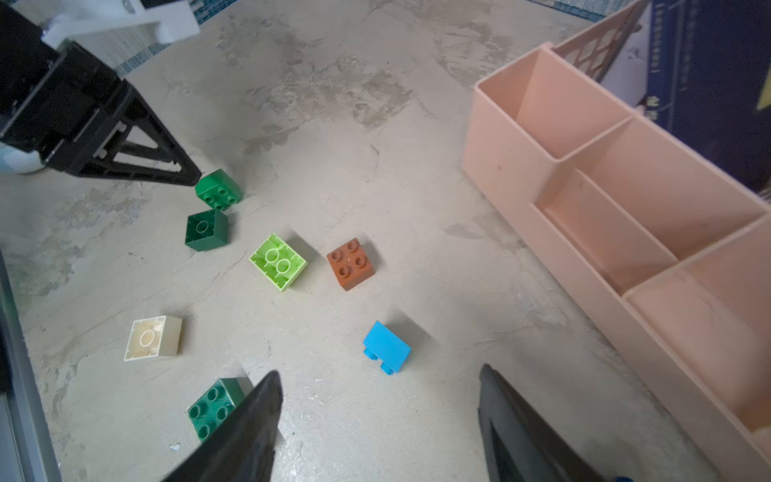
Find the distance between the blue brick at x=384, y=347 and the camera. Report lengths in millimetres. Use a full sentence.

The camera depth at the blue brick at x=384, y=347 is 196 mm.

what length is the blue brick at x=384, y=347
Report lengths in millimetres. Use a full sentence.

The estimate for the length of the blue brick at x=384, y=347 is 31 mm.

